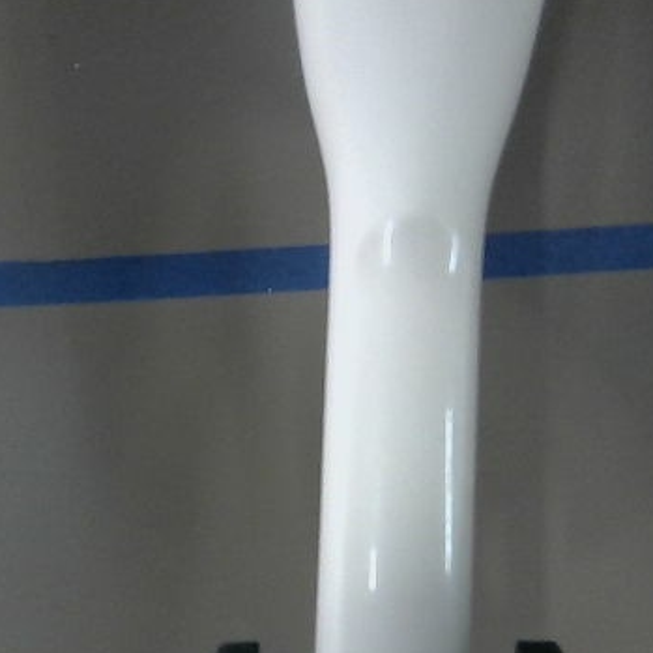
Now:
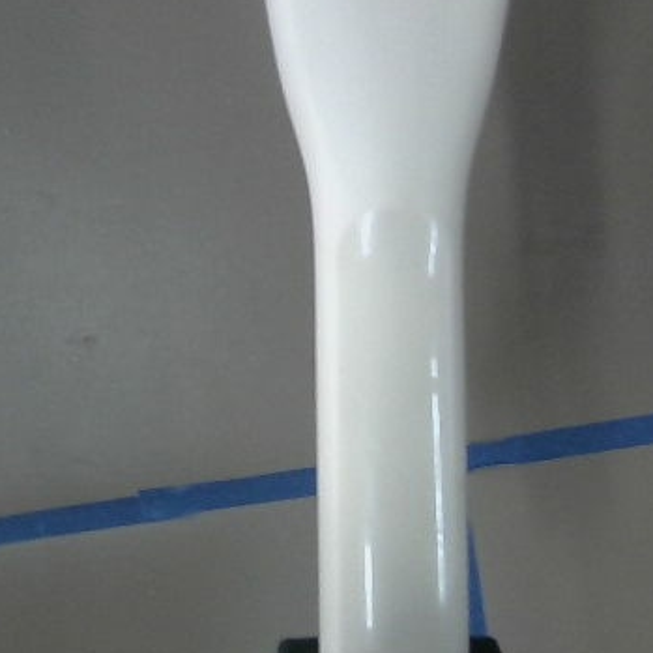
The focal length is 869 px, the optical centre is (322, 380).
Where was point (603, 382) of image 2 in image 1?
[609, 166]
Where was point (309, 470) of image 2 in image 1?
[153, 264]
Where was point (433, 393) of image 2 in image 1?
moved
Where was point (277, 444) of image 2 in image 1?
[111, 212]
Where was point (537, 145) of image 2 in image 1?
out of view
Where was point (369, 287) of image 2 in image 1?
moved
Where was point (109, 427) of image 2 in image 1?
out of view
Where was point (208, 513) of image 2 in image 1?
out of view
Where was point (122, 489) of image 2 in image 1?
out of view
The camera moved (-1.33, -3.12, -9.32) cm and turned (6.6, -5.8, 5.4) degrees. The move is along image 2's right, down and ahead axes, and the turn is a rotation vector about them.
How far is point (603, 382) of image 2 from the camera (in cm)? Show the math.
Match in image 1: (609, 166)
Lens distortion: small
With the camera's turn undone = (609, 166) rotated by (-6.6, 5.8, -5.4) degrees = (685, 233)
Shift in y = 233 - 382 = -149 px
Pixels from centre = 233 - 380 = -147 px
Depth = (focal length * move down - pixels from centre * move ahead) / shift = (869 * (-3.12) - (-147) * (-9.32)) / (-149) = (-2711.28 - 1370.04) / (-149) = -4081.32 / (-149) = 27.4 cm
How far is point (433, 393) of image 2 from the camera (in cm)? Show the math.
Match in image 1: it moved, so can't triangulate
Depth by eye ~ 13.8 cm
